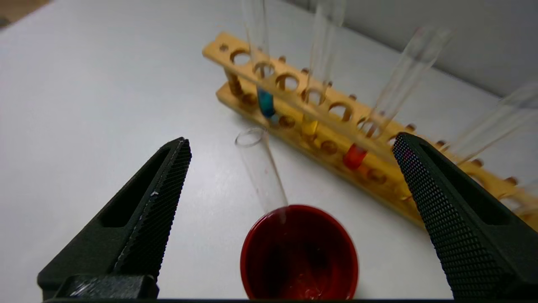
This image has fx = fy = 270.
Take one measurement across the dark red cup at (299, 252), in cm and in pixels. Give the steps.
True span ≈ 7.9 cm
Endpoints: (241, 252), (355, 252)
Span in the image = 355 − 241 = 114 px
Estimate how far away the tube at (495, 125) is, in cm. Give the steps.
True span ≈ 1.7 cm
Endpoints: (488, 113), (504, 138)
Span in the image = √((504 − 488)² + (138 − 113)²) = 30 px
Depth = focal length × true span / span in the image = 270 × 1.7 / 30 = 15.3 cm
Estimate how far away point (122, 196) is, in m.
0.09
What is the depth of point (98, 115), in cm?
36.2
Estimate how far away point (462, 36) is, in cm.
33.2
